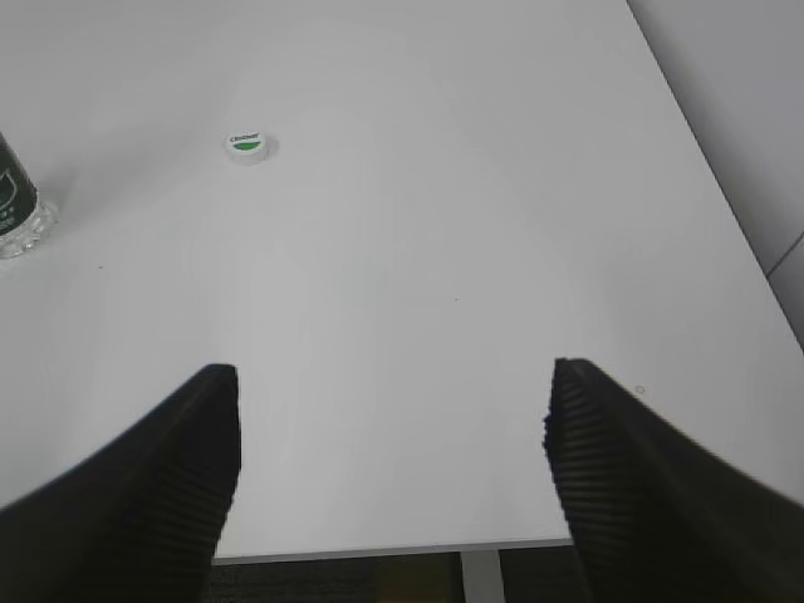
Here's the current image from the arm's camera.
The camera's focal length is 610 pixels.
Does the bottle lie on the left-hand or right-hand side of the gripper? left
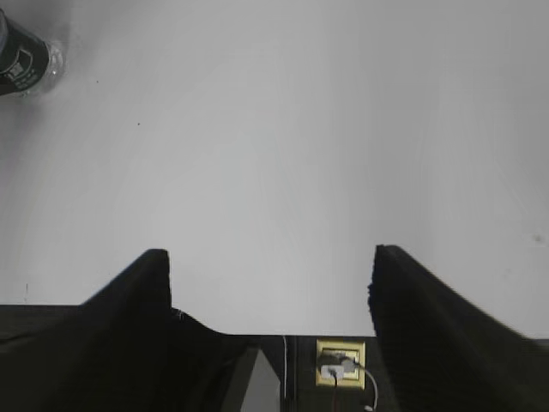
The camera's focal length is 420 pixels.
Does the bottle lie on the left-hand or right-hand side of the gripper? left
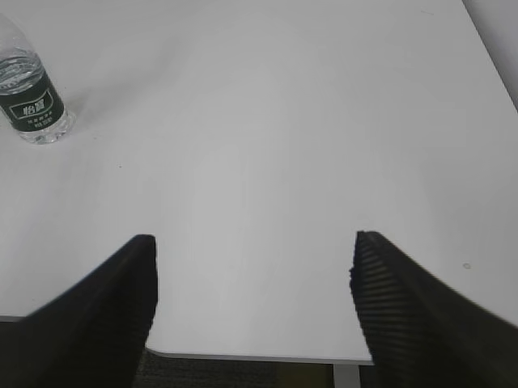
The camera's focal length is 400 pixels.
Does the bottle lie on the left-hand or right-hand side of the gripper? left
